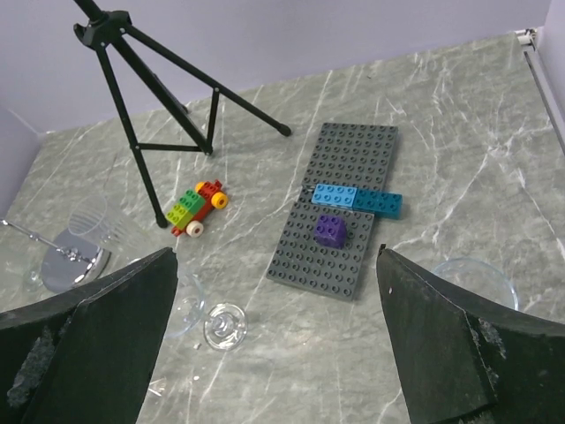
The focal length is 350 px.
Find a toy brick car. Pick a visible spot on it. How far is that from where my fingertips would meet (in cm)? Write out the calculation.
Where the fingertips would meet: at (276, 253), depth ~ 14.9 cm
Toy brick car: at (195, 205), depth ~ 57.7 cm
Forward = object depth - fingertip depth = 57.7 - 14.9 = 42.8 cm
Right of the fingertips ~ -15.0 cm
Down from the fingertips ~ -2.6 cm
Straight-line distance = sqrt(forward**2 + right**2 + down**2) = sqrt(42.8**2 + (-15.0)**2 + (-2.6)**2) = 45.4 cm
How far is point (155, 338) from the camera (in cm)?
12.3
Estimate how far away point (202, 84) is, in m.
0.752
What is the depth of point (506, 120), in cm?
51.9
